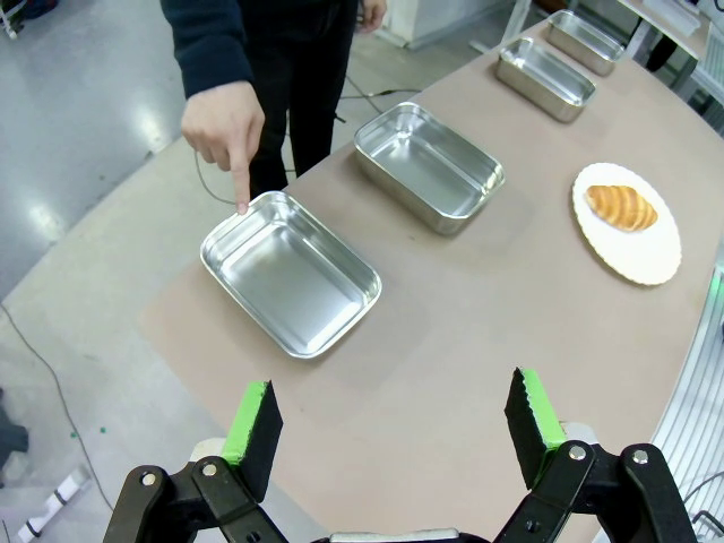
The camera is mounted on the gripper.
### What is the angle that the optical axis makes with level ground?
64 degrees

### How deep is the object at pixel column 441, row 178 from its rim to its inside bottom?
5.3 centimeters

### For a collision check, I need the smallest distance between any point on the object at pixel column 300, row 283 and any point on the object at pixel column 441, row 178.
10.0 centimeters

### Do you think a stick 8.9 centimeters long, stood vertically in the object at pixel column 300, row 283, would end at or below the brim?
No

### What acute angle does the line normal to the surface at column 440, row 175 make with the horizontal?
89 degrees

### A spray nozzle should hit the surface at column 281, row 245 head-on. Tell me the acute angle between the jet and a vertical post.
6 degrees

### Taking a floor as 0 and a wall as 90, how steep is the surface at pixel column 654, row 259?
7 degrees

